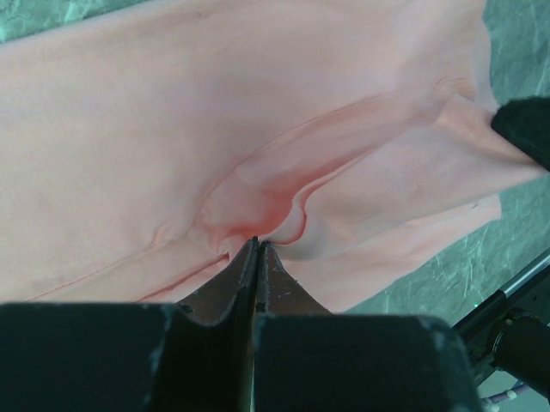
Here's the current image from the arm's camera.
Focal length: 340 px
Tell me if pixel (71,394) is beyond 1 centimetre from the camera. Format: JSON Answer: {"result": true}
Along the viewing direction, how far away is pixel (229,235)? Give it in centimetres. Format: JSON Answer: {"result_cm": 20.4}
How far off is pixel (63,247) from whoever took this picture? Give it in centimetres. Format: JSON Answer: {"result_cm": 17.7}
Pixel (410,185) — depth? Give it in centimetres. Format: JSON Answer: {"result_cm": 19.7}
